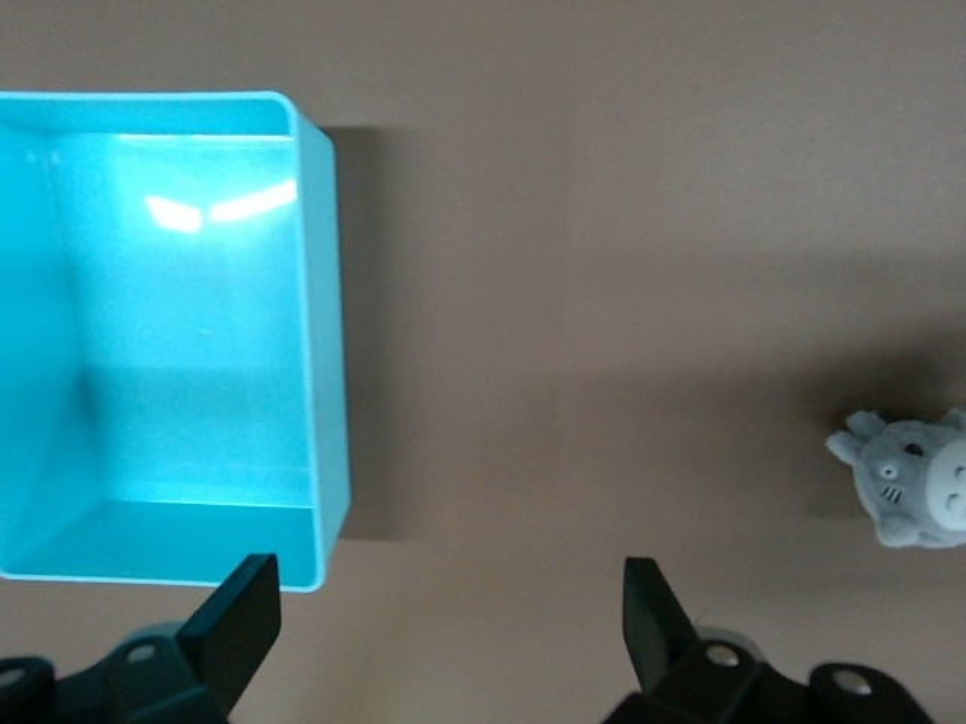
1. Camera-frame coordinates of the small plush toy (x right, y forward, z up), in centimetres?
(29.8, 41.2, -6.8)
